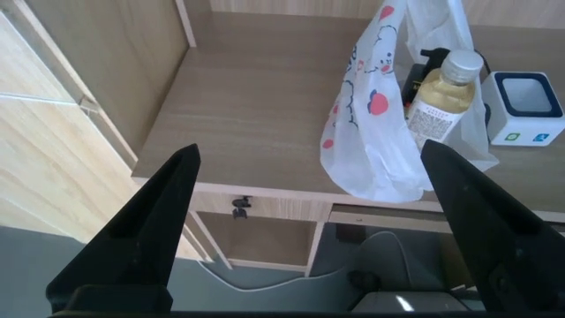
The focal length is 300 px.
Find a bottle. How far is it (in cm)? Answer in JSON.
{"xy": [442, 102], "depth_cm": 36.1}
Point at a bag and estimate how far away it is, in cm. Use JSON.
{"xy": [369, 153], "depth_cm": 37.0}
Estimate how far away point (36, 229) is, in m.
1.015
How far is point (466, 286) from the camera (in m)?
0.947
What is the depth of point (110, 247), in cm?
7.9
